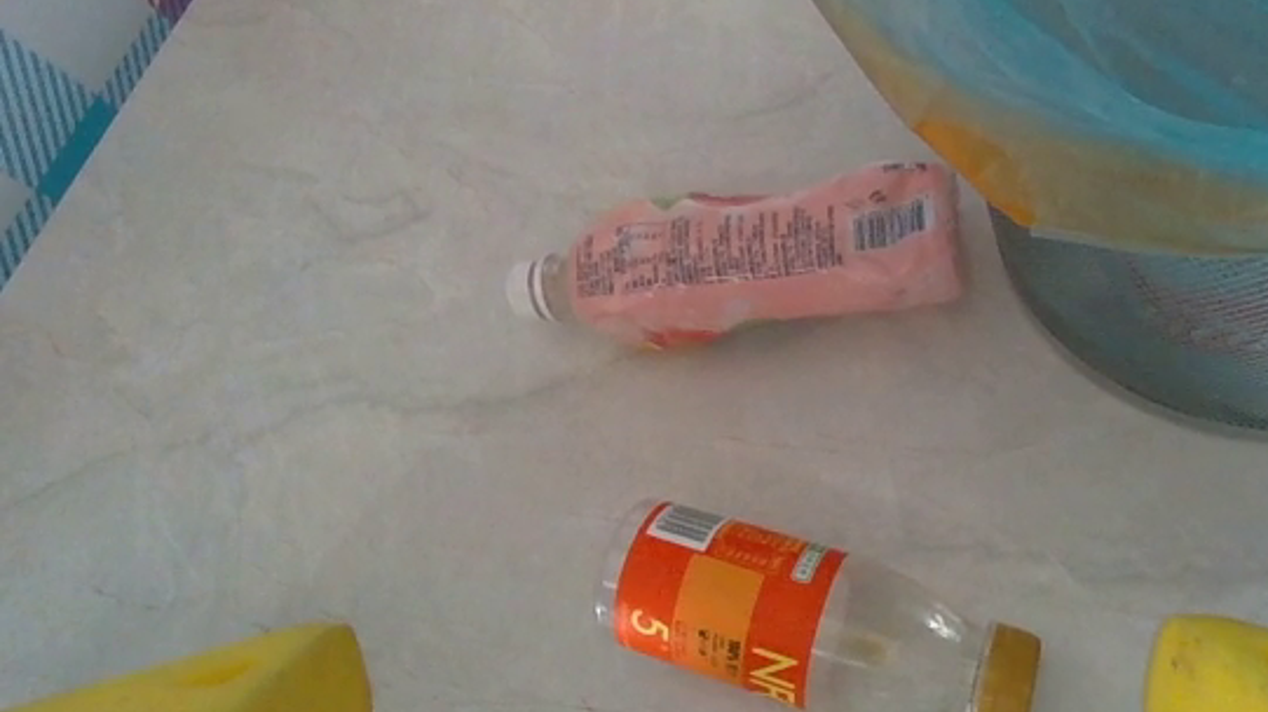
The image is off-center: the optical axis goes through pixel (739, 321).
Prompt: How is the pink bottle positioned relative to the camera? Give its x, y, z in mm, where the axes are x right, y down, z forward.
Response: (-32, -21, 391)

